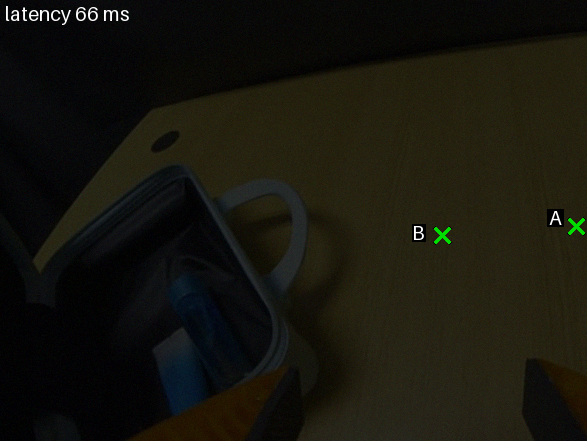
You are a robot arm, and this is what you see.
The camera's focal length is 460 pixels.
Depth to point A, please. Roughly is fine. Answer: 32 cm.
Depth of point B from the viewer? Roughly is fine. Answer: That's 37 cm.
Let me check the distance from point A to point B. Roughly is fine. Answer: roughly 12 cm
